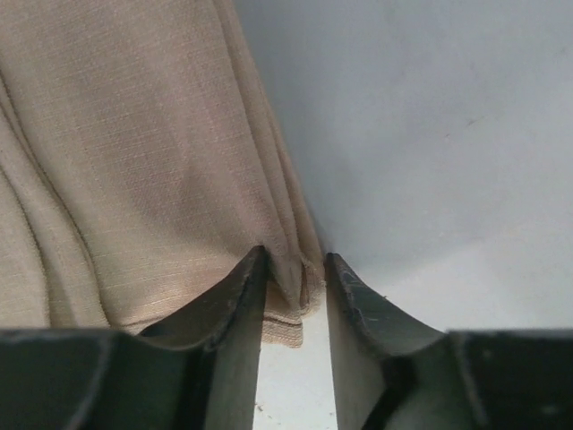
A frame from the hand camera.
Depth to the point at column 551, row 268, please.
Its depth is about 13.9 cm.
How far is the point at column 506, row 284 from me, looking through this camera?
It's about 14.4 cm away.
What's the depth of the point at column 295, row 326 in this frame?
Its depth is about 15.8 cm.
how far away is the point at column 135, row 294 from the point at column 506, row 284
I get 14.9 cm.
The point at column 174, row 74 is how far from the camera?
12.7 cm or so.
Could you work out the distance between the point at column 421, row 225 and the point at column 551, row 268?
Around 5.2 cm, point to point.
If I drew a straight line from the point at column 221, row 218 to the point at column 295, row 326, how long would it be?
5.5 cm or so.
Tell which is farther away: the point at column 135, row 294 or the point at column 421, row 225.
The farther one is the point at column 135, row 294.
